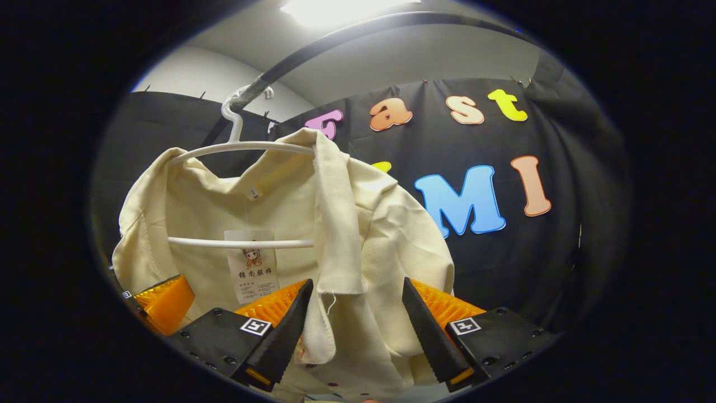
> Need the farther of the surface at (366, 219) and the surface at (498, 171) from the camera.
The surface at (498, 171)
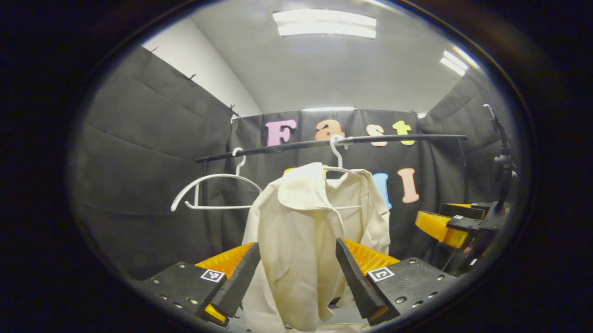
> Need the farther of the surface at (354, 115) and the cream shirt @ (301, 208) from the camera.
The surface at (354, 115)
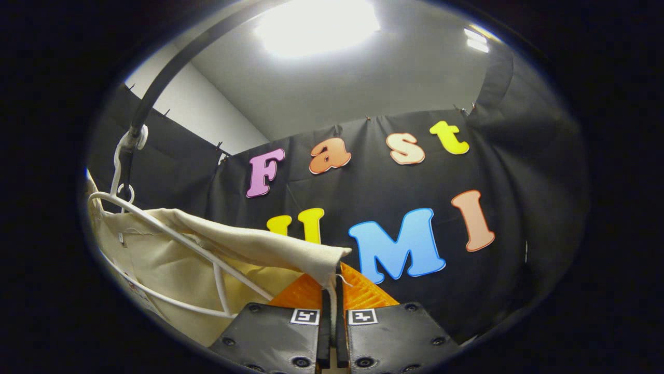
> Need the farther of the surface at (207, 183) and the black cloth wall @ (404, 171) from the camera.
The surface at (207, 183)
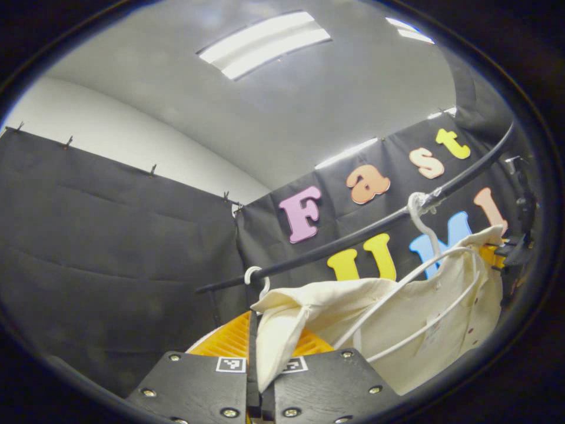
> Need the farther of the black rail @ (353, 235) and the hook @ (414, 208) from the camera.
The black rail
